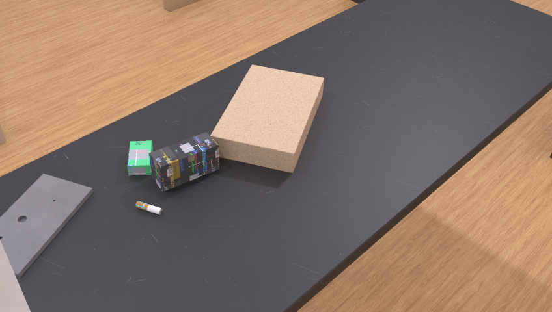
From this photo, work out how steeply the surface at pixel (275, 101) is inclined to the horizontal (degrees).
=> 0
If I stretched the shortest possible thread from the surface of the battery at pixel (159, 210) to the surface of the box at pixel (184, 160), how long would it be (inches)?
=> 1.6
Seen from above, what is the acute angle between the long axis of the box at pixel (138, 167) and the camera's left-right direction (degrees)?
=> 84
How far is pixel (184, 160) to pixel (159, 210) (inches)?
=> 3.7
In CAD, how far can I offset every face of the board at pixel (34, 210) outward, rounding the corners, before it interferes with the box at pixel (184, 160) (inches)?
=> 3.9
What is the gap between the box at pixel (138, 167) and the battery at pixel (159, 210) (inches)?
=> 2.7
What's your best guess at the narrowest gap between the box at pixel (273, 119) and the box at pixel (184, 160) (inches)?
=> 0.2
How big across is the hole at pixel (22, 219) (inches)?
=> 0.6
